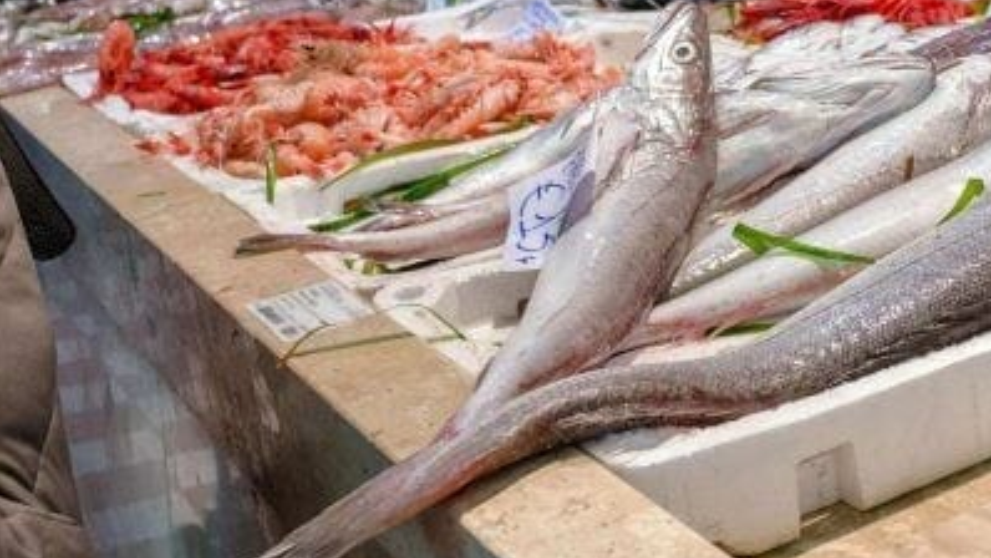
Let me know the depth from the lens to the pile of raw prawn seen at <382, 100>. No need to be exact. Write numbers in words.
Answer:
eight feet
